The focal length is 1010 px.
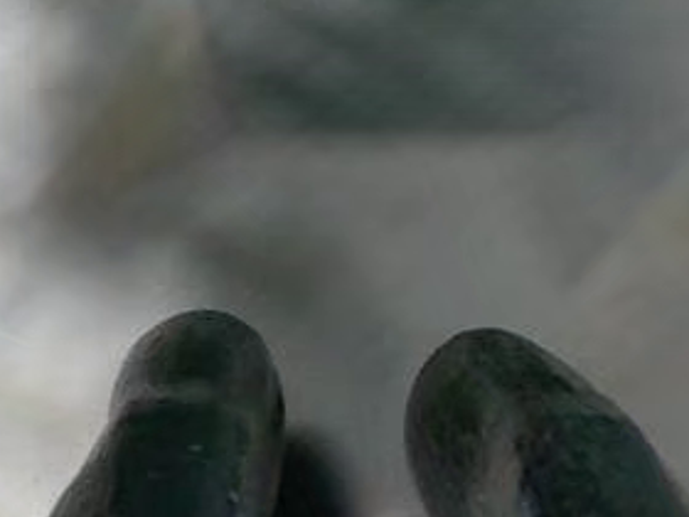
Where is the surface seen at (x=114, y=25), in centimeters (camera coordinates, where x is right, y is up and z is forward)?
(-14.5, 14.7, 62.5)

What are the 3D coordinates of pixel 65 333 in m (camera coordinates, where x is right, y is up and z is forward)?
(-0.171, -0.046, 0.603)

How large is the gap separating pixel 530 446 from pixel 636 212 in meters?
0.653

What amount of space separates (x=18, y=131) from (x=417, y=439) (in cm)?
56.5

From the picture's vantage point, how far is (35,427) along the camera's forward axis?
1.946 feet

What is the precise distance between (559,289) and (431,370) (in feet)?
1.907

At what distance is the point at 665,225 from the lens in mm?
695

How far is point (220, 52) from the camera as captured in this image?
63.6cm

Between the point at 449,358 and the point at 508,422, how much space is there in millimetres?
18

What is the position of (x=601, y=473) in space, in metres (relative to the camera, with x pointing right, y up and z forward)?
(0.018, -0.015, 0.070)

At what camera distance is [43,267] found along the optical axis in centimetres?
60.6

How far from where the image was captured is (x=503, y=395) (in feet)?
0.271

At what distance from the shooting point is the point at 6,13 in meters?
0.617

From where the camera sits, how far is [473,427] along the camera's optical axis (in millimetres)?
84

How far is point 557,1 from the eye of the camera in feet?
2.459

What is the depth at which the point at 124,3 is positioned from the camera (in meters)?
0.627
